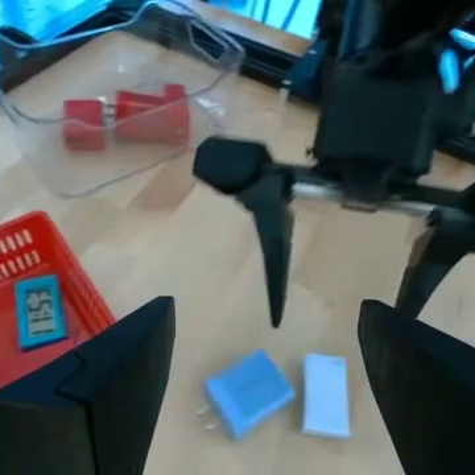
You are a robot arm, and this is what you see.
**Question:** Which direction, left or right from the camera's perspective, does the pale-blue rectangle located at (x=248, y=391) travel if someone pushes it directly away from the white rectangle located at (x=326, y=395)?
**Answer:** Left

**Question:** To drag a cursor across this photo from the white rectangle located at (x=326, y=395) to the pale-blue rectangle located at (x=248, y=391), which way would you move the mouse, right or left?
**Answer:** Left

